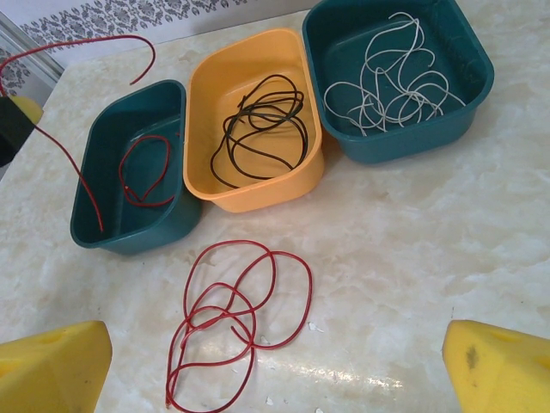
The real-world distance between the spot at pixel 460,255 and the yellow tray at pixel 259,194 is approximately 20 centimetres.
The real-world distance between the spot at pixel 31,45 and the spot at pixel 536,380 is approximately 96 centimetres.
The real-world distance between the spot at pixel 204,272 and the spot at pixel 221,304 is approximately 5 centimetres.
The real-world distance between the spot at pixel 222,185 and the spot at pixel 421,103 is approximately 25 centimetres.
From the viewpoint of this photo, the yellow tray at pixel 259,194 is 36 centimetres away.
The depth gap between the spot at pixel 536,380 and the farther spot at pixel 204,272 is 33 centimetres.
From where the picture was taken, the spot at pixel 222,185 is about 43 centimetres away.
